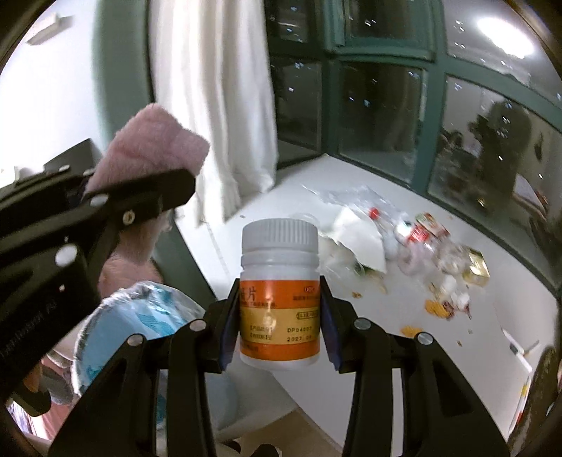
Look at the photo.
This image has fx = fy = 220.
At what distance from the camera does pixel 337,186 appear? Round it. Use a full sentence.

The camera sees pixel 337,186 at a depth of 76 centimetres.

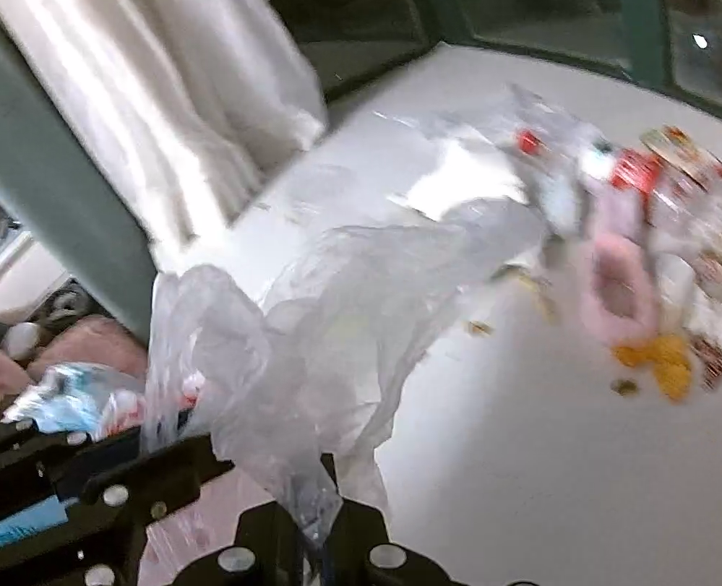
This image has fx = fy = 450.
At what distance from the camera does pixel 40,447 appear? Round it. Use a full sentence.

The camera sees pixel 40,447 at a depth of 11 centimetres.

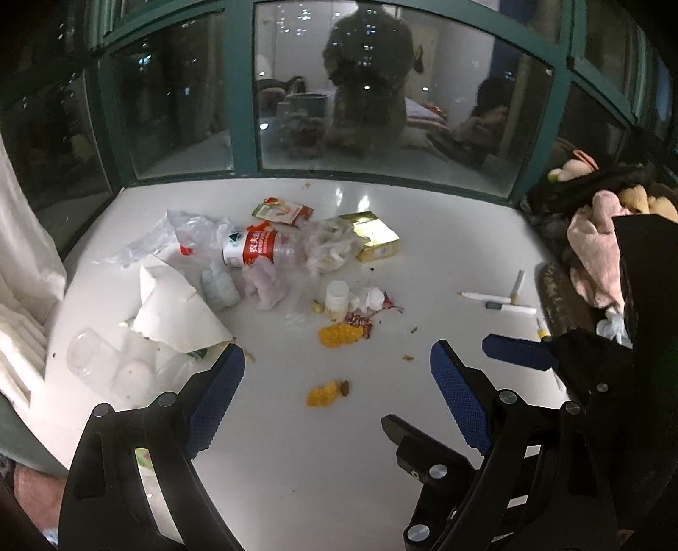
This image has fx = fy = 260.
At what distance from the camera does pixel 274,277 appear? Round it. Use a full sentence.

The camera sees pixel 274,277 at a depth of 36 centimetres.

